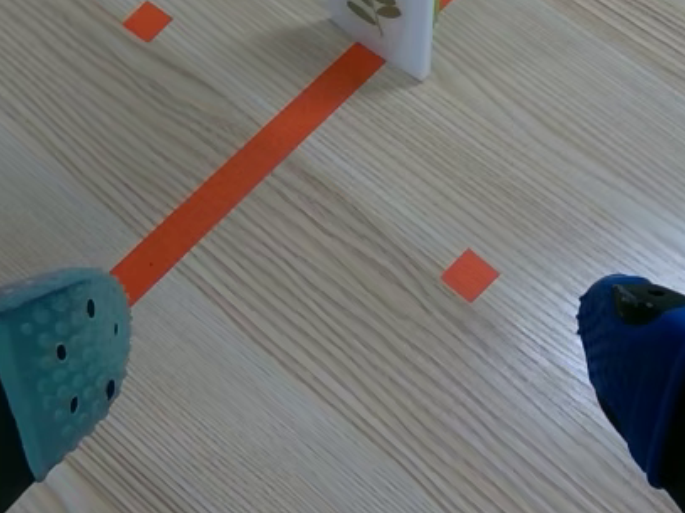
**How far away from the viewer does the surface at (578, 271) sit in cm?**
The depth is 29.8 centimetres.

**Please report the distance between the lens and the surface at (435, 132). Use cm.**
Maybe 33.2 centimetres.

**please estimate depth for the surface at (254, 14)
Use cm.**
Close to 36.8 centimetres.

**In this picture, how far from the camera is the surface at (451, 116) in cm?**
Around 33.5 centimetres.

